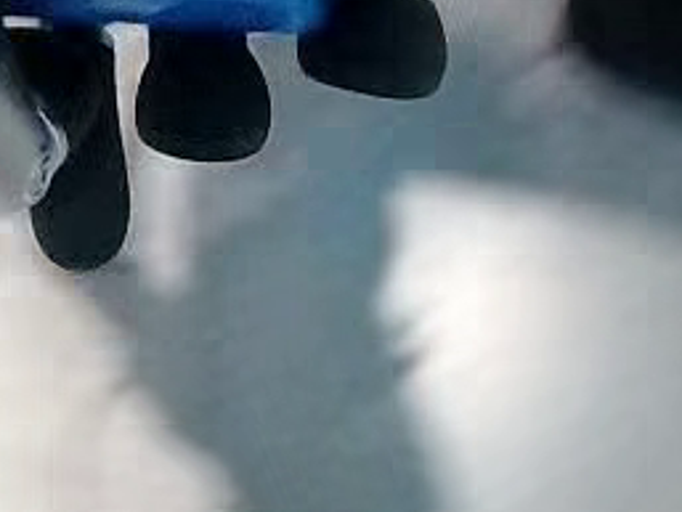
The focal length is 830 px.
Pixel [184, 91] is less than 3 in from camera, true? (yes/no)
no
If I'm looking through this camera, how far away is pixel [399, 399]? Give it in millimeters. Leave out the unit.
511
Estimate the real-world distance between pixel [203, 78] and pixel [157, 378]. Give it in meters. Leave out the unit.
0.397
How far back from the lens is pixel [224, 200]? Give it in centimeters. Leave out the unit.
49.1
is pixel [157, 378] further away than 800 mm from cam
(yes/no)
no
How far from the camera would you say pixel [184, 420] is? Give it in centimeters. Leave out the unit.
50.8
